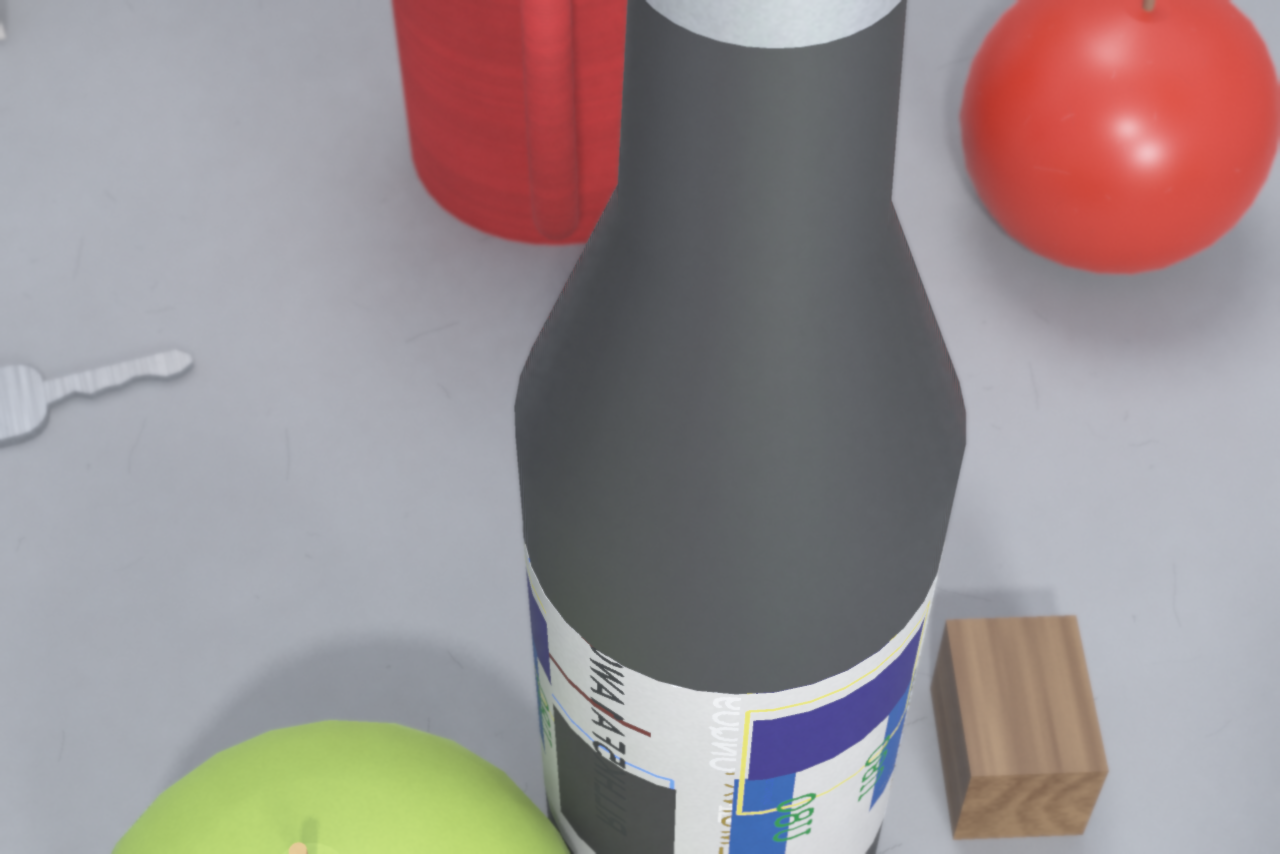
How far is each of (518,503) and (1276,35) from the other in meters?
0.244

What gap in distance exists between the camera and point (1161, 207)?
1.363ft

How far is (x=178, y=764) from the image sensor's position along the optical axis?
0.379 m

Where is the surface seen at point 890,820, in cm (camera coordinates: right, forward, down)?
(4.8, 37.2, 7.5)

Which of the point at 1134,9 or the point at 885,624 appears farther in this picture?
the point at 1134,9

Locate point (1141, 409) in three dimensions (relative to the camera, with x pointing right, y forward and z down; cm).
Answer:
(11.2, 43.3, -0.4)

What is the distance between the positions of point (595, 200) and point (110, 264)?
11.6cm

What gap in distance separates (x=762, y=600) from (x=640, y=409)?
0.098ft

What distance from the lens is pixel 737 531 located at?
23.4cm

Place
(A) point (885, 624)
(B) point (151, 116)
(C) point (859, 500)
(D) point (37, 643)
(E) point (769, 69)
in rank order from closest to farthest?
(E) point (769, 69) → (C) point (859, 500) → (A) point (885, 624) → (D) point (37, 643) → (B) point (151, 116)

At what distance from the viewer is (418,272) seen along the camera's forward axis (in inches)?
18.02

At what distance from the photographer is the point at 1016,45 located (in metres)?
0.424

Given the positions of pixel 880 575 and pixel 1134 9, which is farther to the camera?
pixel 1134 9

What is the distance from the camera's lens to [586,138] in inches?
17.18

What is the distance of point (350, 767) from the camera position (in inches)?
11.69

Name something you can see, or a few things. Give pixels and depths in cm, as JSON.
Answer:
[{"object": "block", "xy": [1017, 727], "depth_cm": 35.5}]

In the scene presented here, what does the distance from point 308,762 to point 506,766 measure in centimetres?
8.6

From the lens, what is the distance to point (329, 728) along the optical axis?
309 mm
